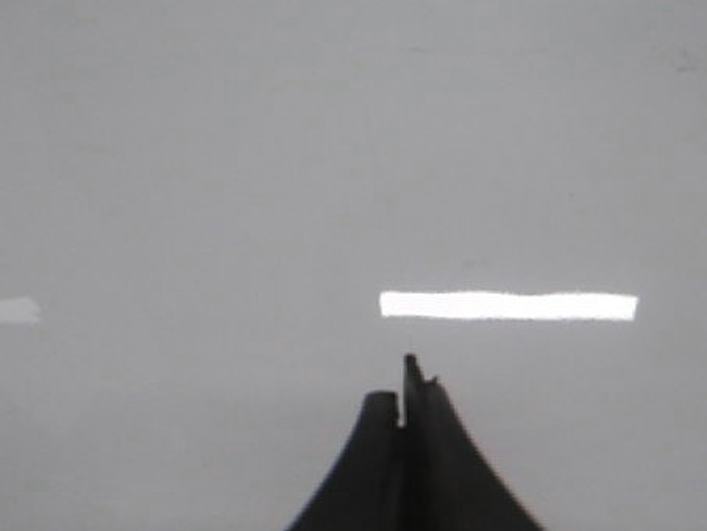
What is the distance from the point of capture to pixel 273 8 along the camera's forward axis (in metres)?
0.364

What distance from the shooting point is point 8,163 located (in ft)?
1.217

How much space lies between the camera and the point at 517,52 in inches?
13.68

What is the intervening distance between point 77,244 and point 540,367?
21.7 cm

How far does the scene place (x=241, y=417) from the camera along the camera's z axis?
0.344m

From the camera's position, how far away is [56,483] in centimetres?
35.1

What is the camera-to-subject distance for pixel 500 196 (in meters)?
0.341

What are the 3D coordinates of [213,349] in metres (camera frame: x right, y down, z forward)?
(-0.062, 0.037, 0.349)

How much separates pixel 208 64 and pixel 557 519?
0.840 ft

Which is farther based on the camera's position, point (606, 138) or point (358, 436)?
point (606, 138)

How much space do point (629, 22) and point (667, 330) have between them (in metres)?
0.140

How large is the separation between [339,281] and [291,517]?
103 mm

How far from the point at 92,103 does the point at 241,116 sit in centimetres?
7.1

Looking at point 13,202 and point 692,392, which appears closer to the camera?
point 692,392

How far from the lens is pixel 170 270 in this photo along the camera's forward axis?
1.166 ft

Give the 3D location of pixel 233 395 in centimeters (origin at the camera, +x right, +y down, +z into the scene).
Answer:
(-5.3, 5.7, 34.6)

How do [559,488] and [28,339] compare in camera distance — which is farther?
[28,339]

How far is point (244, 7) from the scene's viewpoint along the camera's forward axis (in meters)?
0.366

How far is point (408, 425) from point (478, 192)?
249 millimetres

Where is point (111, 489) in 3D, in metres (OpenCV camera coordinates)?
(-0.105, 0.097, 0.348)

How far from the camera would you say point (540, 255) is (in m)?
0.336

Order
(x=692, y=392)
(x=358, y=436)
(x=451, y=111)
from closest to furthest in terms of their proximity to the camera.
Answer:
(x=358, y=436) → (x=692, y=392) → (x=451, y=111)

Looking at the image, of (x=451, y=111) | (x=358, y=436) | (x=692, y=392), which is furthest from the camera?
(x=451, y=111)
